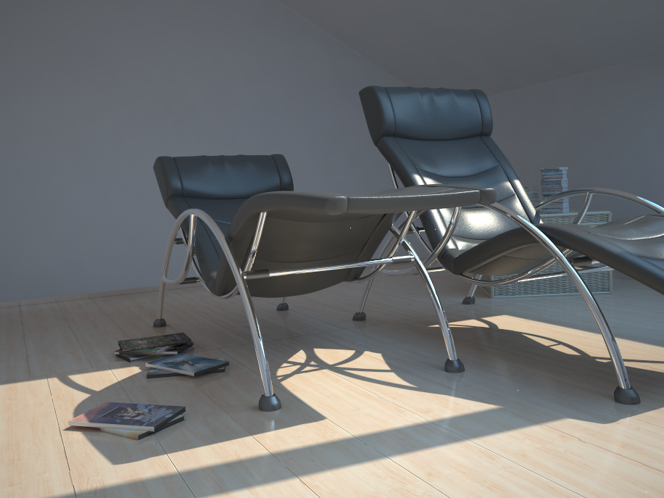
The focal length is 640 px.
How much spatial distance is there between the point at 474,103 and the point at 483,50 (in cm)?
172

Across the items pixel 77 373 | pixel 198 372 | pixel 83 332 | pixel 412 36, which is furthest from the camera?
pixel 412 36

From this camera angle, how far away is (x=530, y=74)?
510 cm

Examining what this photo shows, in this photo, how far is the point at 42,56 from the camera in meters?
4.71

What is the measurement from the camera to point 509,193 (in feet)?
10.8

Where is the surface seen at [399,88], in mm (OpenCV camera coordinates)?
(351, -842, 3375)

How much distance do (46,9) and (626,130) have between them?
168 inches

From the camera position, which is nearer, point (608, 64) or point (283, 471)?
point (283, 471)

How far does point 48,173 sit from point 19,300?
3.16 feet

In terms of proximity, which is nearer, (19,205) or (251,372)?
(251,372)

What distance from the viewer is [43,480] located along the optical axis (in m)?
1.64

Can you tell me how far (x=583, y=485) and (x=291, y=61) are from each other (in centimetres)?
475

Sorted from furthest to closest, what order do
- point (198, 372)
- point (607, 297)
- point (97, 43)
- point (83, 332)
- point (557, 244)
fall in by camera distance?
point (97, 43), point (607, 297), point (83, 332), point (198, 372), point (557, 244)

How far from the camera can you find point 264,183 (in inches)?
141

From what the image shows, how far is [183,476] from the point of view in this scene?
163cm

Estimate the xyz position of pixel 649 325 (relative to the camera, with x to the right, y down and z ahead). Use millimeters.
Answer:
(1511, 365, 3077)

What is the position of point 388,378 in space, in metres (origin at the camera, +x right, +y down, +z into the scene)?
(0.21, 0.48, 2.42)

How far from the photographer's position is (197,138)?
17.3 ft

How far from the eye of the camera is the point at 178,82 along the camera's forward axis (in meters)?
5.17

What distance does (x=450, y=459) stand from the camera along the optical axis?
65.2 inches

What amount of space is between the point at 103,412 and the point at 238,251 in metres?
0.77

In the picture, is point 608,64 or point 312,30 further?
point 312,30

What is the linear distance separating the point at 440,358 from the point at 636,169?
2.63m
